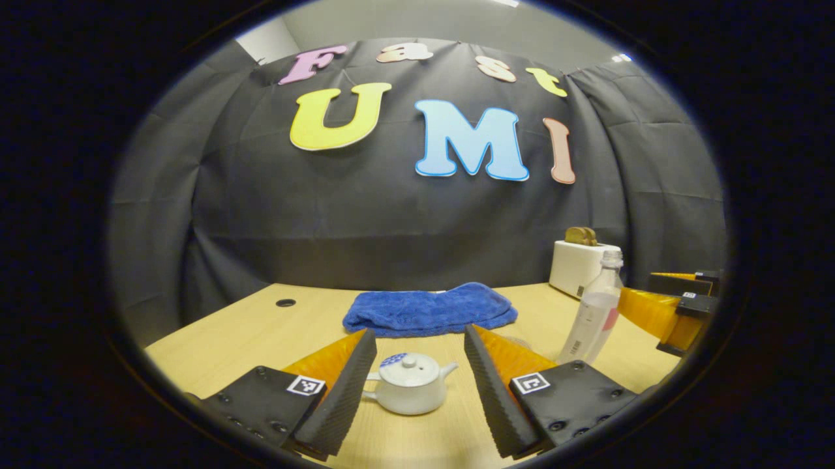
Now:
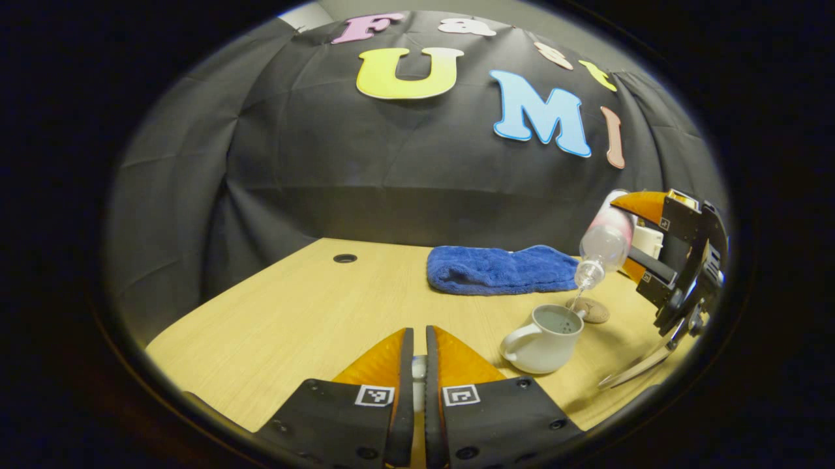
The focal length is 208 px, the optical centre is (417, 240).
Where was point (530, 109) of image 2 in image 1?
[456, 139]
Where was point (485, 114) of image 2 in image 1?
[409, 153]
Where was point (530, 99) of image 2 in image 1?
[457, 128]
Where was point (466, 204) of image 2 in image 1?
[393, 248]
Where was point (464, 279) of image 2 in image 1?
[372, 323]
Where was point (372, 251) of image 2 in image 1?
[310, 296]
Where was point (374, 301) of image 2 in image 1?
[293, 341]
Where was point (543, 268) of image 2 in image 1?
[461, 309]
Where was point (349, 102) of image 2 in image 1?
[284, 155]
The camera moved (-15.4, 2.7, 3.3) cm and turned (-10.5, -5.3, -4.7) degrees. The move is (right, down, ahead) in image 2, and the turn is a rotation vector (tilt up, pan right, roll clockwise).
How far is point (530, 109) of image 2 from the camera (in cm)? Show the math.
In image 1: (456, 139)
Lens distortion: too large to triangulate
Depth by eye ≈ 47.6 cm
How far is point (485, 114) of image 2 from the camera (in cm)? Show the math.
In image 1: (409, 153)
Lens distortion: too large to triangulate
Depth by eye ≈ 49.9 cm
